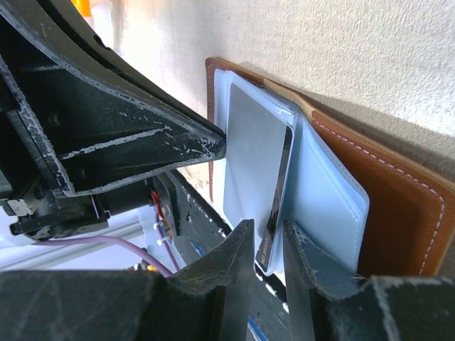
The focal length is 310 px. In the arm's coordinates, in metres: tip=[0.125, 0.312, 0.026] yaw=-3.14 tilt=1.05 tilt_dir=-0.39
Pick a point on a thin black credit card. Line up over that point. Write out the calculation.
Thin black credit card: at (280, 185)
Going straight down, the gripper lands at: (269, 228)
Gap right in the picture ≈ 0.006 m
Gap up in the picture ≈ 0.025 m
Picture right, in the arm's axes = (cos(yaw), sin(yaw)) = (cos(-3.14), sin(-3.14)) = (-1.000, -0.002)
Picture up, in the arm's axes = (-sin(yaw), cos(yaw)) = (0.002, -1.000)
Move = gap right × picture right + gap up × picture up = 0.006 × (-1.000, -0.002) + 0.025 × (0.002, -1.000) = (-0.006, -0.025) m
Target = tip + move = (0.125, 0.312) + (-0.006, -0.025) = (0.119, 0.287) m
Distance to move = √((-0.006)² + (-0.025)²) = 0.026 m
Lined up already (within 0.02 m)? 0.026 ≥ 0.02, so no
